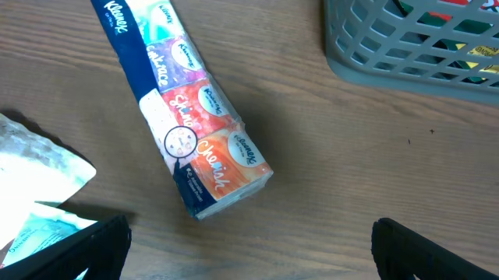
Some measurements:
> What depth does the camera see the Kleenex tissue pack at?
21.0 cm
> Estimate the left/right move needed to align the gripper with the Kleenex tissue pack.
5.5 cm left
